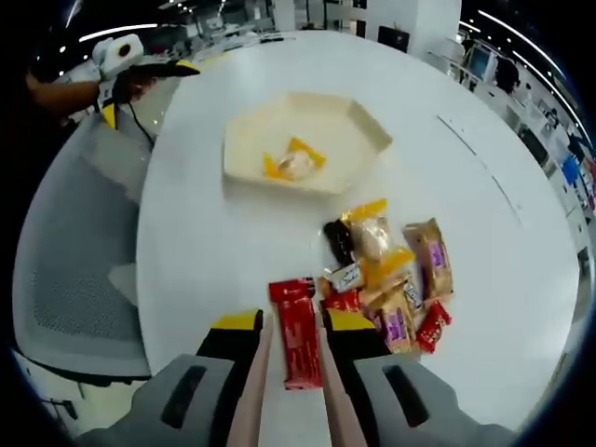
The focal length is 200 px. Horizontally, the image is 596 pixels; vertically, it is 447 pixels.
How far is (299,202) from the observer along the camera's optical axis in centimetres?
20.6

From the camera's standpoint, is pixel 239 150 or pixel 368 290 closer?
pixel 368 290

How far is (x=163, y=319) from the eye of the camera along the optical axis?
152 millimetres

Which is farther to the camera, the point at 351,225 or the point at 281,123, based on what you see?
the point at 281,123

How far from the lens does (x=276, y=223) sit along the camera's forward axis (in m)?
0.20

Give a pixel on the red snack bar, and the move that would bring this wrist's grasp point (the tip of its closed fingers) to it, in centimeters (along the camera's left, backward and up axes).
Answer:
(300, 332), offset (0.7, -1.1, -2.9)

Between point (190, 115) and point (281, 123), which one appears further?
point (190, 115)

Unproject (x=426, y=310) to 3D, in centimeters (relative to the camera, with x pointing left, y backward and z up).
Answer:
(-11.7, -13.7, -7.7)

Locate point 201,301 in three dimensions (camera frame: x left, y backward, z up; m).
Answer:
(0.088, -0.162, -0.072)

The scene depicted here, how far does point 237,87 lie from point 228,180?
322 mm

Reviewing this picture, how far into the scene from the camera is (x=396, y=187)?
0.688 feet

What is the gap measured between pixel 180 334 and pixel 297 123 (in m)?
0.31

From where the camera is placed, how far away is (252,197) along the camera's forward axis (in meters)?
0.21

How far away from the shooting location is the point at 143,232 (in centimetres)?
20.2

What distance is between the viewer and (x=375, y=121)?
223 mm

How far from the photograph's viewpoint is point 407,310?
0.435ft

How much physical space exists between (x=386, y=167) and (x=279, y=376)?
0.844 ft

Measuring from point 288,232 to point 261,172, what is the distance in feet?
0.27

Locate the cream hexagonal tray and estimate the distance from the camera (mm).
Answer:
(368, 126), 235 mm
